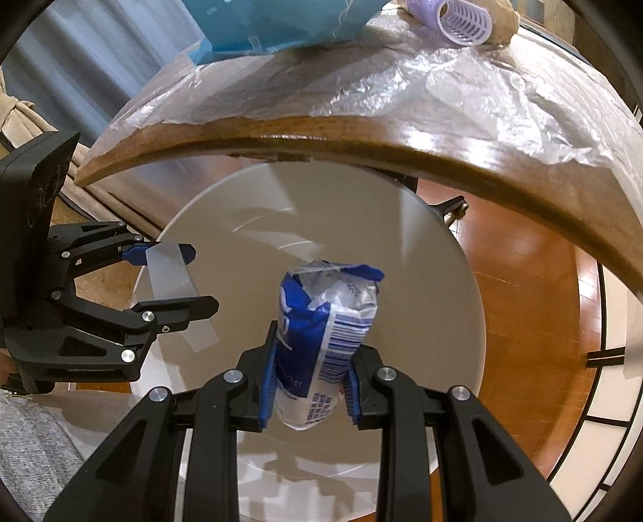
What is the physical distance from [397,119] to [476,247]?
95.4cm

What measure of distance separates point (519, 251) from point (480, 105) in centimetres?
103.4

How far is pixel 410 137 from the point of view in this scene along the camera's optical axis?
68 mm

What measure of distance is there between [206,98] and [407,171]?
0.136 m

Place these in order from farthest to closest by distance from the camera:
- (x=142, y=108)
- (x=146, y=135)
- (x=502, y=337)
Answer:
1. (x=502, y=337)
2. (x=142, y=108)
3. (x=146, y=135)

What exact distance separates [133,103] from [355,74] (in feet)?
1.015

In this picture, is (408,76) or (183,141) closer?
(408,76)

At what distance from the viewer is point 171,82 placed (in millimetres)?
173

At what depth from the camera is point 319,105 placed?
85mm

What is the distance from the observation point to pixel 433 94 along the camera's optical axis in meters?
0.071

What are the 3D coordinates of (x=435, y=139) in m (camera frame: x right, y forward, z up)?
(0.040, 0.065, 0.042)

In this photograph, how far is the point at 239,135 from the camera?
94mm

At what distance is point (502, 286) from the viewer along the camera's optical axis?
2.435 feet

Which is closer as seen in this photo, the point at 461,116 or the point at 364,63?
the point at 461,116

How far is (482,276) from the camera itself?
2.549 feet

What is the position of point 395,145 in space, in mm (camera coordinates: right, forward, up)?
(27, 69, 40)

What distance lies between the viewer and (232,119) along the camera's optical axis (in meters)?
0.101
